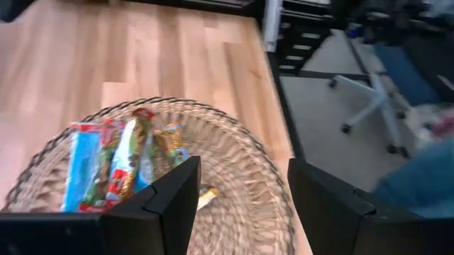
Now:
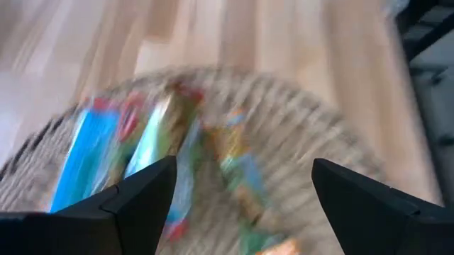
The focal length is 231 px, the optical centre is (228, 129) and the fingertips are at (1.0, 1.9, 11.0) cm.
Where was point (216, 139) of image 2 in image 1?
[162, 140]
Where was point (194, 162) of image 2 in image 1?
[152, 154]
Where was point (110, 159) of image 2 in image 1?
[99, 160]
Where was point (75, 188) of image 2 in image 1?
[80, 180]
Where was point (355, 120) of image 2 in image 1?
[247, 119]
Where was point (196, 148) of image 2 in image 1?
[152, 147]
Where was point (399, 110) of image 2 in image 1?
[273, 112]
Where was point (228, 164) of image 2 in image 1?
[173, 154]
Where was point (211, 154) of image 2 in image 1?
[161, 149]
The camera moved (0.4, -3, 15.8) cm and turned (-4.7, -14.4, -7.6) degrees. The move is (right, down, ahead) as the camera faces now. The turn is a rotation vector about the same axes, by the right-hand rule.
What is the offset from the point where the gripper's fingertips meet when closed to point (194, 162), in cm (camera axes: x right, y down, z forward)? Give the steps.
Same point in image 1: (152, 154)
Lens distortion: small
Without the rotation = (152, 154) rotated by (4.7, 14.4, 7.6) degrees = (211, 128)
Shift in y = 128 - 162 = -34 px
Pixels from centre = 128 - 129 = -1 px
Depth = (focal length * move down - pixels from centre * move ahead) / shift = (231 * (-3) - (-1) * 15.8) / (-34) = (-693 - (-15.8)) / (-34) = -677.2 / (-34) = 19.9 cm
Right of the camera = (x - centre x) * depth / focal length = (194 - 228) * 19.9 / 231 = -2.9 cm
Down from the camera = (y - centre y) * depth / focal length = (162 - 129) * 19.9 / 231 = 2.8 cm
From the fingertips = (right, down, depth) - fingertips = (-2.9, 2.8, 19.9) - (1.0, 1.9, 11.0) = (-3.9, 0.9, 8.9) cm
Is that point where the fingertips would close? no
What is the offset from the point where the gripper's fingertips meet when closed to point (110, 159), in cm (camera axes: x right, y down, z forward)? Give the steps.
Same point in image 1: (99, 160)
Lens distortion: small
Without the rotation = (99, 160) rotated by (4.7, 14.4, 7.6) degrees = (166, 127)
Shift in x = 166 - 110 = 56 px
Pixels from centre = 166 - 228 = -62 px
Depth = (focal length * move right - pixels from centre * move ahead) / shift = (231 * 0.4 - (-62) * 15.8) / 56 = (92.4 - (-979.6)) / 56 = 1072 / 56 = 19.1 cm
Right of the camera = (x - centre x) * depth / focal length = (110 - 228) * 19.1 / 231 = -9.8 cm
Down from the camera = (y - centre y) * depth / focal length = (159 - 129) * 19.1 / 231 = 2.5 cm
From the fingertips = (right, down, depth) - fingertips = (-9.8, 2.5, 19.1) - (1.0, 1.9, 11.0) = (-10.8, 0.6, 8.1) cm
Is that point where the fingertips would close? no
